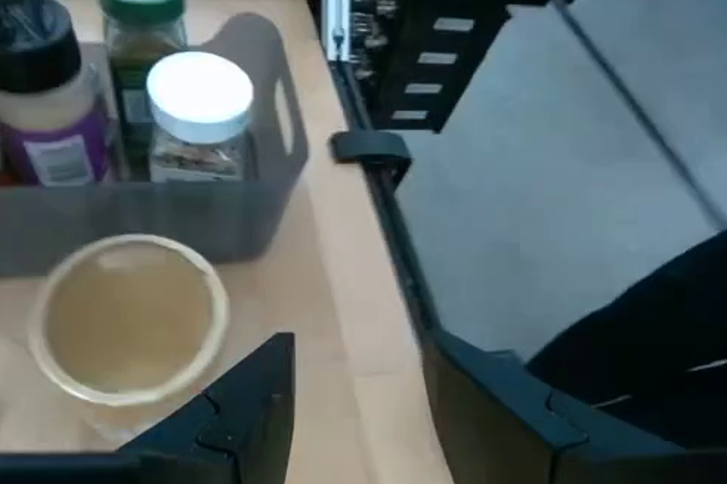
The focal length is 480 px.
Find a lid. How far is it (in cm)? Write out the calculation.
Pixel: (200, 90)
Edges: (149, 98), (251, 98)
Apparent span = 251 - 149 = 102 px
Real span ≈ 4.3 cm
Distance from the camera = focal length * real span / apparent span = 480 * 4.3 / 102 = 20.2 cm
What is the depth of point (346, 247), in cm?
31.3
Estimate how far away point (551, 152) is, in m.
1.760
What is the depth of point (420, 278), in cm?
31.3
